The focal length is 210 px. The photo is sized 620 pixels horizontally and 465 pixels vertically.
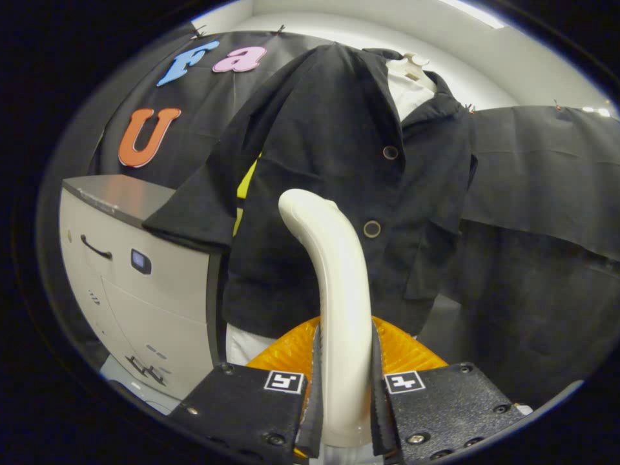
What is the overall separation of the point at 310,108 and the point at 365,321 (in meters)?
0.280

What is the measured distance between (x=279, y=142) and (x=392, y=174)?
0.150 metres

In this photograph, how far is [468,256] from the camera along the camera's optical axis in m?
0.711

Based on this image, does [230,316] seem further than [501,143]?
No

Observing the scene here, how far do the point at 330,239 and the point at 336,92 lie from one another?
0.836ft

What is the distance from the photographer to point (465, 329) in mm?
605

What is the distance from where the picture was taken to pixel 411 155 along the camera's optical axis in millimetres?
249

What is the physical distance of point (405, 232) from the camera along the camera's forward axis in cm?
26.5

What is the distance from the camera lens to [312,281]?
0.234m

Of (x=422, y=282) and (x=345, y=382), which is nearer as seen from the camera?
(x=345, y=382)

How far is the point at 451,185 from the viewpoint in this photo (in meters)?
0.271

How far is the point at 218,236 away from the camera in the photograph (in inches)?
9.06

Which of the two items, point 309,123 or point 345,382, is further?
point 309,123

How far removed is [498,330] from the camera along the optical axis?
0.443 m

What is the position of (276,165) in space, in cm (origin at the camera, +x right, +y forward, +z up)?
(-4.2, 23.1, 9.0)

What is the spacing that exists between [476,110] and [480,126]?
0.608ft

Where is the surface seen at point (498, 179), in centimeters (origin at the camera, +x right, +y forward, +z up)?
(72.1, 53.3, 25.0)

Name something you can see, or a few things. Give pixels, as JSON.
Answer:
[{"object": "pale cabinet", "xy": [137, 285]}, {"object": "white hanger", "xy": [411, 68]}]
